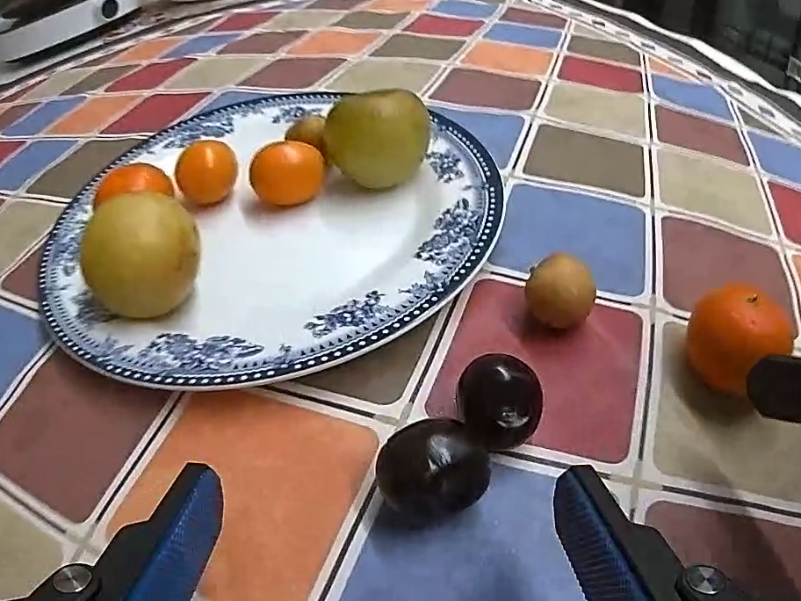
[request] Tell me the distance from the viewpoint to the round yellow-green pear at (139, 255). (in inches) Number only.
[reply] 6.8
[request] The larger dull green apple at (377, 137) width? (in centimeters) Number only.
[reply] 4.7
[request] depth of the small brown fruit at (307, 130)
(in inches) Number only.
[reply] 10.0
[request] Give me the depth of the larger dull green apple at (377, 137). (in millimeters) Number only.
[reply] 222
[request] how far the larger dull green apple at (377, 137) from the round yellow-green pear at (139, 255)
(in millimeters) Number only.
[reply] 111
